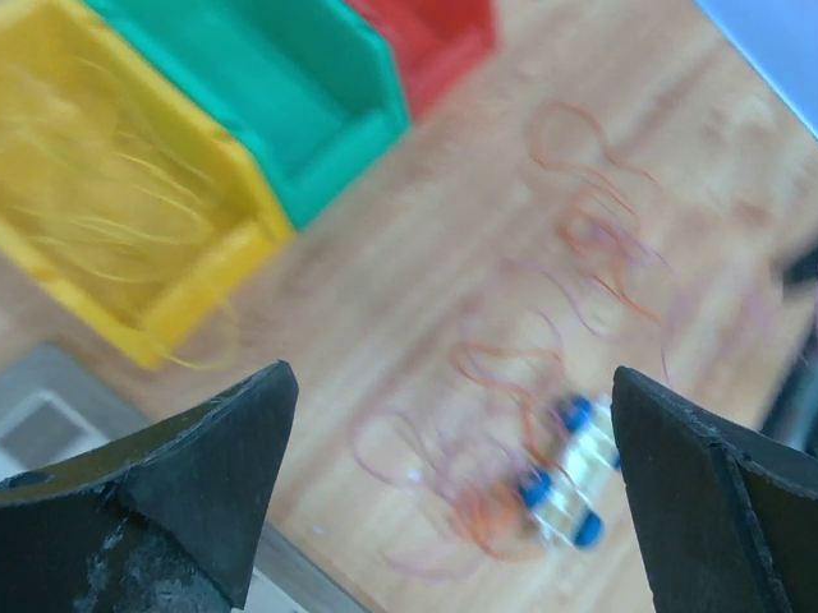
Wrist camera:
The left/right displacement of the red bin at <440, 35> relative to the tool tip is 1.3 centimeters left.
The yellow bin at <60, 143> lies roughly 33.4 centimeters from the fingertips.
